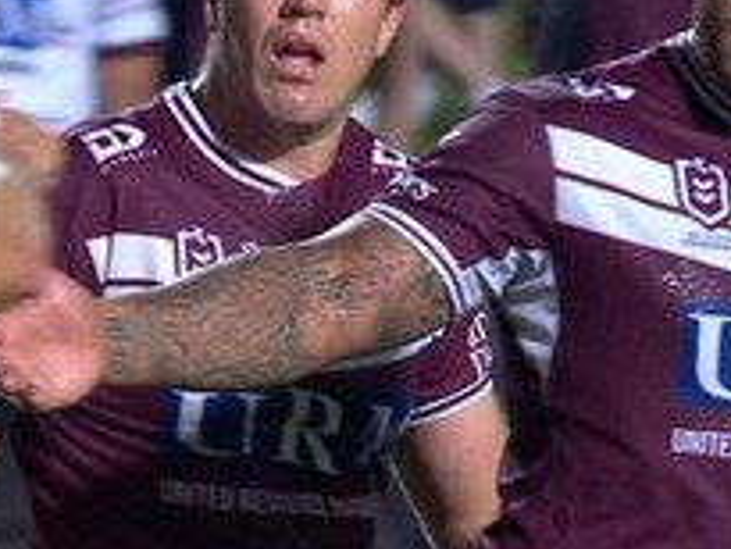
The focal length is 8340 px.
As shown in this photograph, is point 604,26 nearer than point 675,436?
No

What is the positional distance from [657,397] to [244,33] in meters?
1.23

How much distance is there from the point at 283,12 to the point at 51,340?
68.7 inches

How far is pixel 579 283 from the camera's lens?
9.78 m

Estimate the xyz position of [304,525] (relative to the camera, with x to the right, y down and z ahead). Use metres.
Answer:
(-0.08, 0.32, 10.77)

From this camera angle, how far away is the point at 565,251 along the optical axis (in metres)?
9.78

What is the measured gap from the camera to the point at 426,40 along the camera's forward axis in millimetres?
20141

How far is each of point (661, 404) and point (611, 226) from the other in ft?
0.71

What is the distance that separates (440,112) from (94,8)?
644cm

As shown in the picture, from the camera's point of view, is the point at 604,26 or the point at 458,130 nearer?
the point at 458,130

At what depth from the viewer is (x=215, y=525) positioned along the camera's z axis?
1071 centimetres

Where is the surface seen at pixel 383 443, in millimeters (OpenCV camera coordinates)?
(23, 221, 10900)

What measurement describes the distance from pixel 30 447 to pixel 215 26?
0.61 meters

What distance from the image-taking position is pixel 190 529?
35.1ft

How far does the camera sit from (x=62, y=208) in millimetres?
10637

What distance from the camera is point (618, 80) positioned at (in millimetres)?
10034

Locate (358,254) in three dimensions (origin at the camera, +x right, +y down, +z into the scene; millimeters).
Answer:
(-8, -23, 9602)

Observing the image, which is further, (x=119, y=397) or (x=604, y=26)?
(x=604, y=26)

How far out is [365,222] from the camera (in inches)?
382

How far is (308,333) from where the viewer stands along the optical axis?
31.0 ft

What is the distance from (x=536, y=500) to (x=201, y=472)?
880mm
